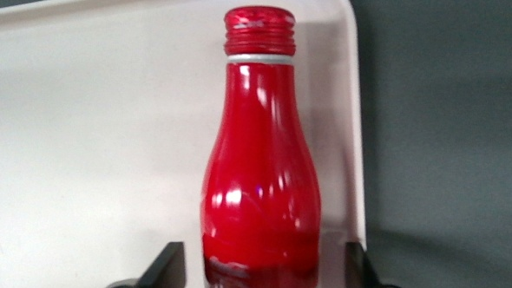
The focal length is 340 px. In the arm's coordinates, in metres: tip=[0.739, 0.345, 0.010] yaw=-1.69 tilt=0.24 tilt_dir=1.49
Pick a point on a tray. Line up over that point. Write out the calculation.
Tray: at (104, 121)
Spot straight below the gripper: (260, 254)
Gap right in the picture ≈ -0.100 m
Gap up in the picture ≈ 0.060 m
Picture right, in the arm's axes = (cos(yaw), sin(yaw)) = (cos(-1.69), sin(-1.69)) = (-0.119, -0.993)
Picture up, in the arm's axes = (-sin(yaw), cos(yaw)) = (0.993, -0.119)
Move = gap right * picture right + gap up * picture up = -0.100 * (-0.119, -0.993) + 0.060 * (0.993, -0.119) = (0.071, 0.092) m
New position = tip + move = (0.739, 0.345) + (0.071, 0.092) = (0.810, 0.437) m
Distance to move = sqrt(0.071^2 + 0.092^2) = 0.116 m
Lined up to begin with (within 0.02 m)? 0.116 >= 0.02, so no
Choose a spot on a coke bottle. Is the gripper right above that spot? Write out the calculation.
Coke bottle: at (259, 217)
Spot straight below the gripper: (260, 254)
Gap right in the picture ≈ 0.008 m
Gap up in the picture ≈ 0.027 m
Picture right, in the arm's axes = (cos(yaw), sin(yaw)) = (cos(-1.69), sin(-1.69)) = (-0.119, -0.993)
Picture up, in the arm's axes = (-sin(yaw), cos(yaw)) = (0.993, -0.119)
Move = gap right * picture right + gap up * picture up = 0.008 * (-0.119, -0.993) + 0.027 * (0.993, -0.119) = (0.026, -0.011) m
New position = tip + move = (0.739, 0.345) + (0.026, -0.011) = (0.765, 0.334) m
Distance to move = sqrt(0.026^2 + (-0.011)^2) = 0.028 m
Lined up (within 0.02 m)? 0.028 >= 0.02, so no
